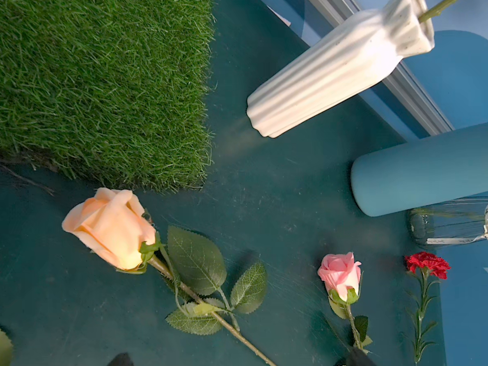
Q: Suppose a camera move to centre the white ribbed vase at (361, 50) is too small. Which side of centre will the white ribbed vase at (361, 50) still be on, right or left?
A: right
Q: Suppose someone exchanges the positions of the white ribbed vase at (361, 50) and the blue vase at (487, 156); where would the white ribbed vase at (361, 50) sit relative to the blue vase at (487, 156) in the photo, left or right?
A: right
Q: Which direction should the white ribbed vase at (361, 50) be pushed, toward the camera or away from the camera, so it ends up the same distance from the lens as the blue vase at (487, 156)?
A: away from the camera
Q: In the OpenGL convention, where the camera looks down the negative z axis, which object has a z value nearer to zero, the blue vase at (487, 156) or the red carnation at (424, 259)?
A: the blue vase
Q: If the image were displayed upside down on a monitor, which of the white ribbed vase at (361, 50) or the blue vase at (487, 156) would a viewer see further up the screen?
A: the blue vase
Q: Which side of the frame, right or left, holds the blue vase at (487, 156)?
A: right
